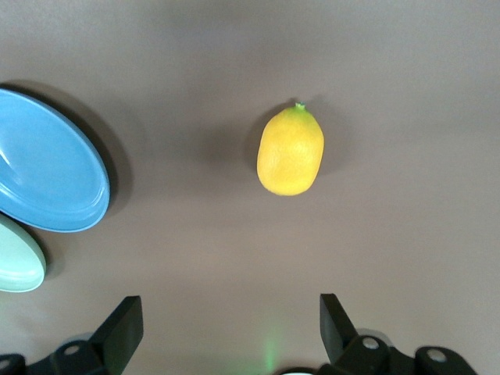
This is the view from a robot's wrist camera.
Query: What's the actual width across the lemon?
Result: The lemon: about 6 centimeters.
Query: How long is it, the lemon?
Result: Roughly 9 centimeters at its longest.
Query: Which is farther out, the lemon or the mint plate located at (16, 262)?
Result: I'd go with the mint plate.
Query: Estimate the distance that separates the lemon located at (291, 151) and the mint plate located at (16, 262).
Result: About 52 centimeters, straight-line.
